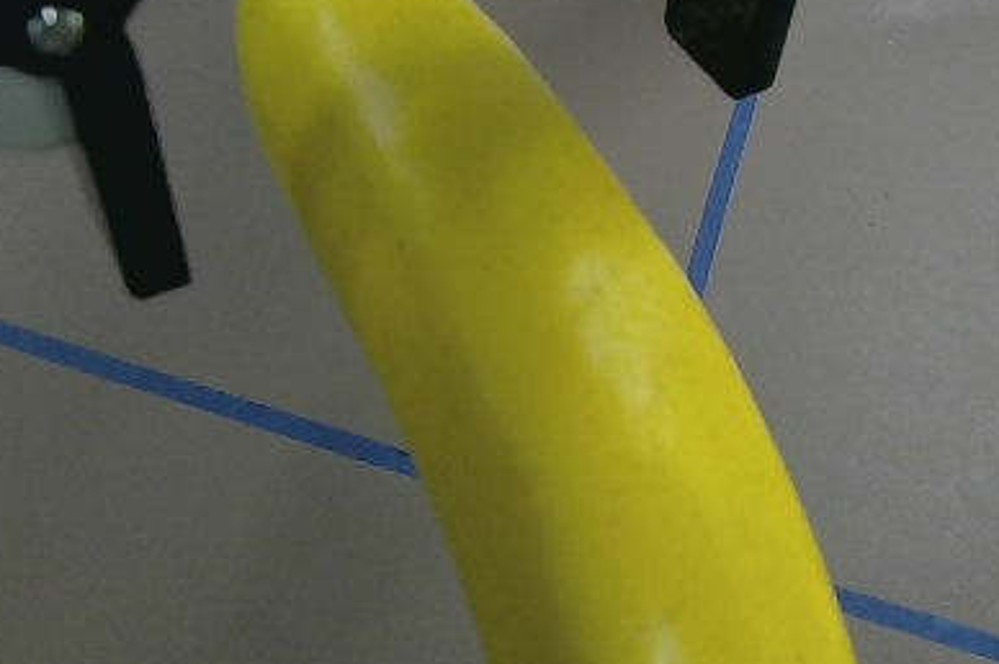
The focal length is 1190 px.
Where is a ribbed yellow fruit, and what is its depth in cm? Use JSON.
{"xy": [637, 559], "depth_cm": 13.0}
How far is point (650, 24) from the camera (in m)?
0.627
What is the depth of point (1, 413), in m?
0.466
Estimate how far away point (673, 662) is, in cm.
12.6
